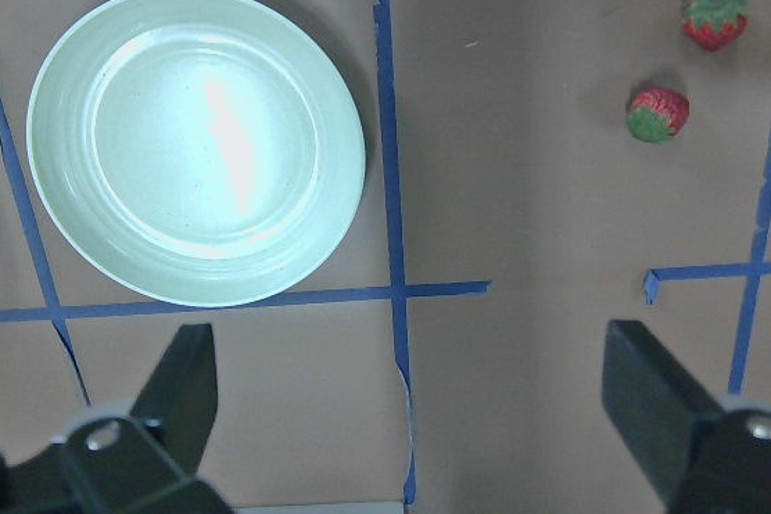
gripper lateral delta to the plate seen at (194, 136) ... Left by 11.8 centimeters
the strawberry seen at (716, 18) fingertip range ... 28.6 centimeters
Own-frame vertical end effector shift toward the plate ... Up
forward distance from the fingertips along the gripper's pointing direction to the plate ... 24.0 centimeters
